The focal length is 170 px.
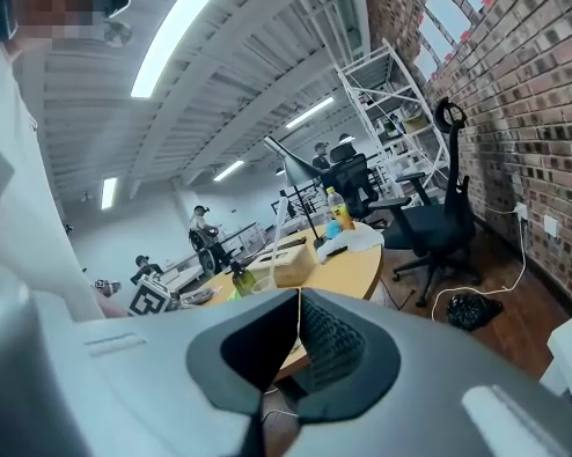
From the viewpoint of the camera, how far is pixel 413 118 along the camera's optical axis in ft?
3.925

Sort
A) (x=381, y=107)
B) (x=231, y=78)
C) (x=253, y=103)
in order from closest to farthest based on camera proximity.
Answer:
(x=381, y=107) < (x=231, y=78) < (x=253, y=103)

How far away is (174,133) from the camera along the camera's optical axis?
2813 millimetres

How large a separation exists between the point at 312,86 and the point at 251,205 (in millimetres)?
3437

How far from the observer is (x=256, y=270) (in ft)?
1.765

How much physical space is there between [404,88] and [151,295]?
88.78 inches

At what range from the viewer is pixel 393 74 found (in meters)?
1.444

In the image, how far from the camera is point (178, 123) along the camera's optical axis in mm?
2596

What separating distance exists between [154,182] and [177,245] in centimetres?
194.5

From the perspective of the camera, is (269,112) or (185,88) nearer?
(185,88)

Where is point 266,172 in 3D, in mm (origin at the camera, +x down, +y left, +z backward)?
(-1626, 579, -4941)

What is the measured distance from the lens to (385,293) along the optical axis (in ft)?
3.934

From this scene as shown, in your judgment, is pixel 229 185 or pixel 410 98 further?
pixel 229 185

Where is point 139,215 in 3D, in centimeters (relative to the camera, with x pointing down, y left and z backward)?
(-21.8, 384.9, -388.6)

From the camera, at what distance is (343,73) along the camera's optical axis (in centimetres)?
132.6

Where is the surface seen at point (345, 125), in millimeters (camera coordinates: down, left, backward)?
(-2647, -1532, -3849)

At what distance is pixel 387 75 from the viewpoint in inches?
61.51

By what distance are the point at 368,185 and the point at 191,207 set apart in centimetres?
458.4

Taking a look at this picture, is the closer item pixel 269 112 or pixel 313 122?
pixel 269 112

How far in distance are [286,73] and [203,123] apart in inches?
75.50

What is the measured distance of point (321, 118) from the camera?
384.7 cm

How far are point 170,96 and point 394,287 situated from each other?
11.009ft

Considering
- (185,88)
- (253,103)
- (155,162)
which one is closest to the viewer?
(185,88)
